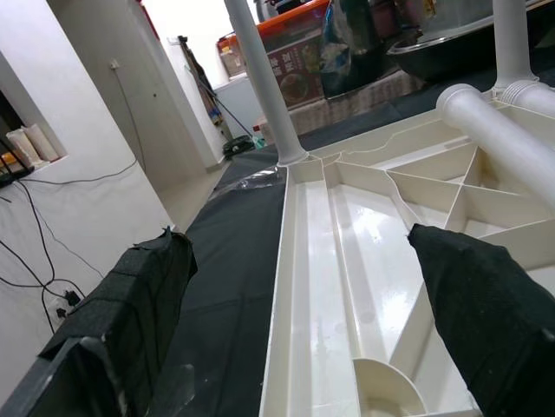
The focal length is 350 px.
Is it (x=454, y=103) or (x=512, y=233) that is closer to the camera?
(x=512, y=233)

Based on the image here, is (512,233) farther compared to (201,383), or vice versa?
(201,383)

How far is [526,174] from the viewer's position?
27.3 cm

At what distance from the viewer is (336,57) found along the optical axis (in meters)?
1.053

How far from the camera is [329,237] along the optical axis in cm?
36.2

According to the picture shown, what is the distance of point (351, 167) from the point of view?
0.443m

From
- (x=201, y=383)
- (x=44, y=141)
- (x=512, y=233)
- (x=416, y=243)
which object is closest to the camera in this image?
(x=416, y=243)

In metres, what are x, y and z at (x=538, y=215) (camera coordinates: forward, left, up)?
(0.245, -0.180, -0.005)

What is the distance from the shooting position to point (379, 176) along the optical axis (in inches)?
15.73

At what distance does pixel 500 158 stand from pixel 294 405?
266mm

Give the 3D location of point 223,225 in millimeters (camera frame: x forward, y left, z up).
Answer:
(524, 84, -25)

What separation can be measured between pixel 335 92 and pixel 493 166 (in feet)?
2.678

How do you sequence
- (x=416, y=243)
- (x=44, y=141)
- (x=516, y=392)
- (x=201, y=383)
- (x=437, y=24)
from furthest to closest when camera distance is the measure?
(x=44, y=141), (x=437, y=24), (x=201, y=383), (x=416, y=243), (x=516, y=392)

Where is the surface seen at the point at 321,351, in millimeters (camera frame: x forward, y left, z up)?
(240, -28, -97)

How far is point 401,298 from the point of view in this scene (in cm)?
25.5

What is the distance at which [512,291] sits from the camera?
0.218 feet

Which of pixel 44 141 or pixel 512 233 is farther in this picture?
pixel 44 141

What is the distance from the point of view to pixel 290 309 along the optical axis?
0.941 ft

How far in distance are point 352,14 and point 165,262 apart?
45.12 inches

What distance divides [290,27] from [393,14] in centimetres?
31.8

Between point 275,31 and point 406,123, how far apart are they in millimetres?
750

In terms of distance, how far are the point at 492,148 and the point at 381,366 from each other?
9.82 inches

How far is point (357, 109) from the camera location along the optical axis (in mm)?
1097
